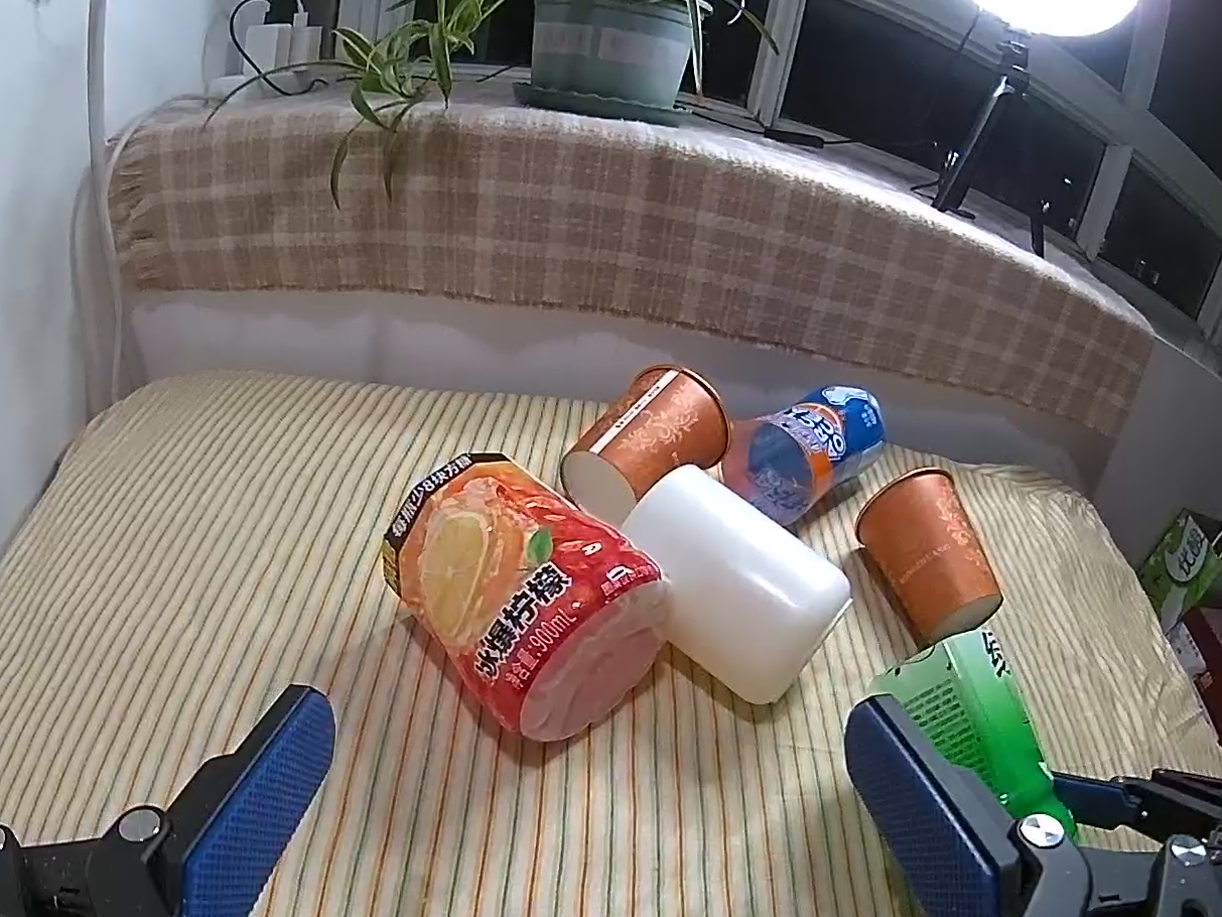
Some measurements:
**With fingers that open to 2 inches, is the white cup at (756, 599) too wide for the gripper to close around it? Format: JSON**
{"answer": true}

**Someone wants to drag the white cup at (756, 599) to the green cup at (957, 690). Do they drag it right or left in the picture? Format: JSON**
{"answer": "right"}

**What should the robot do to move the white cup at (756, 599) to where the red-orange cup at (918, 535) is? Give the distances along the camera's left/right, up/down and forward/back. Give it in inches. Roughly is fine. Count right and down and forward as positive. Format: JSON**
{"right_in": 4, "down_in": -1, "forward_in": 3}

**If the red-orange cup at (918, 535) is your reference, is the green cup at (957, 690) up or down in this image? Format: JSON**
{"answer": "down"}

